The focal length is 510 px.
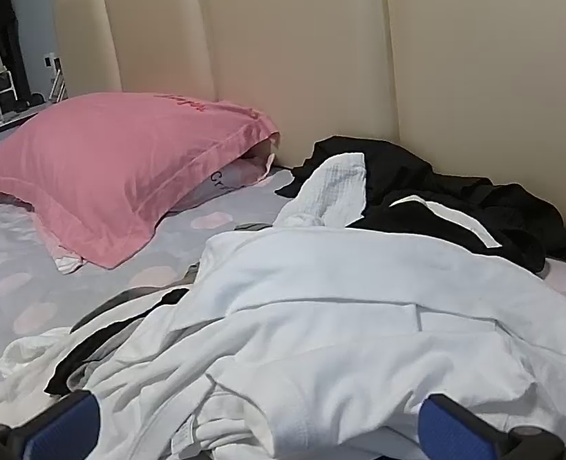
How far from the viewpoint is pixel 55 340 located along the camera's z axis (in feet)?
1.73

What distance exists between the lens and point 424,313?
1.279 feet

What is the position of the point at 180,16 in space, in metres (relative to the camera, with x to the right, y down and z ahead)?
(-0.219, -0.474, 1.050)

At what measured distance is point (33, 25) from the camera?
1747mm

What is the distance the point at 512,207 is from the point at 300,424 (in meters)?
0.48

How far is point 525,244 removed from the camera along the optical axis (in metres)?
0.60

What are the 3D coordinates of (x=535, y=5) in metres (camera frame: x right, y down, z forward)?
(0.337, -0.305, 0.577)

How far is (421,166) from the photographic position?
2.490ft

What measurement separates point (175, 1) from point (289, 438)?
3.314 feet

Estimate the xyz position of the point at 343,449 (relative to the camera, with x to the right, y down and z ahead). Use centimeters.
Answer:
(4.1, 14.4, 31.5)

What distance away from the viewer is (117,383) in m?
0.40

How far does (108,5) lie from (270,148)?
26.08 inches

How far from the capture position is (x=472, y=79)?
69.1 cm

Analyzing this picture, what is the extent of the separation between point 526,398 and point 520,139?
1.479ft

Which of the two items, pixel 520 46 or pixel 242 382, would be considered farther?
pixel 520 46

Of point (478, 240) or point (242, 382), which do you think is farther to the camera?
point (478, 240)

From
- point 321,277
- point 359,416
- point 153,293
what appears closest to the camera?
point 359,416

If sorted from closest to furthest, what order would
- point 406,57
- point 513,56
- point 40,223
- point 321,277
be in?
point 321,277 < point 513,56 < point 406,57 < point 40,223

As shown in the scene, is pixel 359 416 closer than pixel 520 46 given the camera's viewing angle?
Yes

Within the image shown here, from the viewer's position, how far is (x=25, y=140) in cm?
99.8

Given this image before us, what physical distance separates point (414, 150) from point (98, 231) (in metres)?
0.54

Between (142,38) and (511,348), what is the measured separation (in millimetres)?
1130

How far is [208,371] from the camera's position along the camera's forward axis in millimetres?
365
